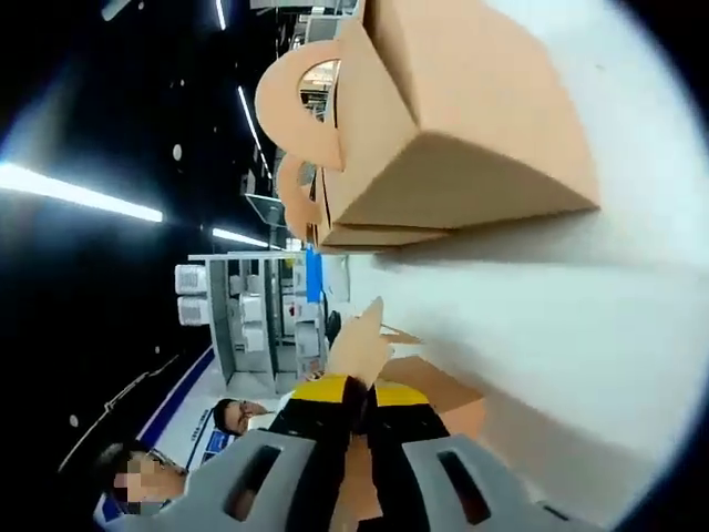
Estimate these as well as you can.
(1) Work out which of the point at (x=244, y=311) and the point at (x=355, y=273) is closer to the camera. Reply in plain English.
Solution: The point at (x=355, y=273), I think.
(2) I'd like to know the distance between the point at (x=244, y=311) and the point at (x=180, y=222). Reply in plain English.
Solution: They're about 1.7 m apart.
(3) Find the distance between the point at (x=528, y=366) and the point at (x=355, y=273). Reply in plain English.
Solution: Best guess: 0.3 m.
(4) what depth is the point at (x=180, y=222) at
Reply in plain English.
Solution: It's about 2.5 m away.
